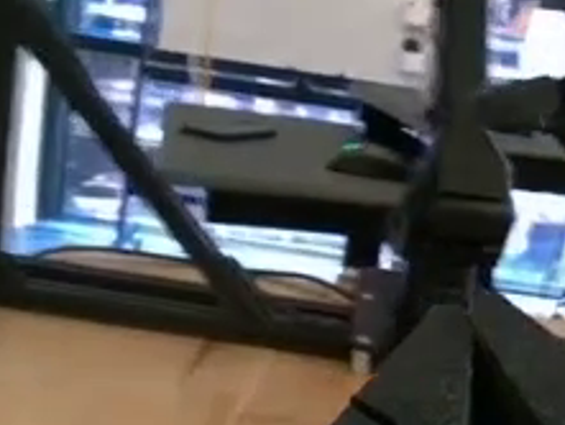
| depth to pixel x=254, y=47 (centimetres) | 298.2 |
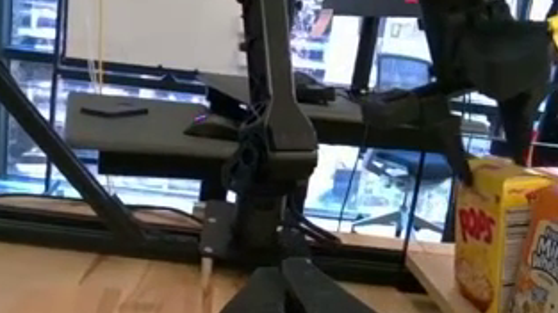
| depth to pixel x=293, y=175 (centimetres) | 61.5 |
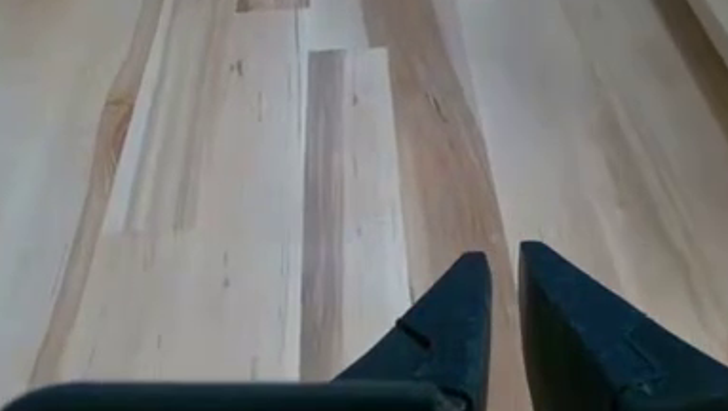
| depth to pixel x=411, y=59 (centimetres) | 33.9 |
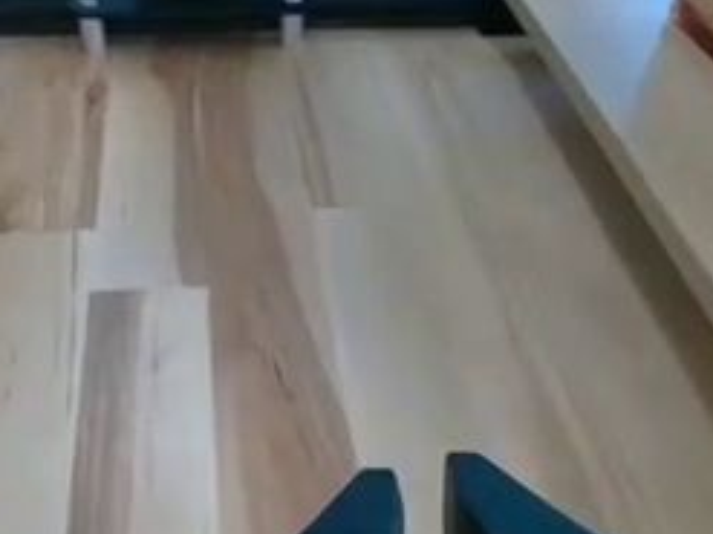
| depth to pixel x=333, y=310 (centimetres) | 35.2 |
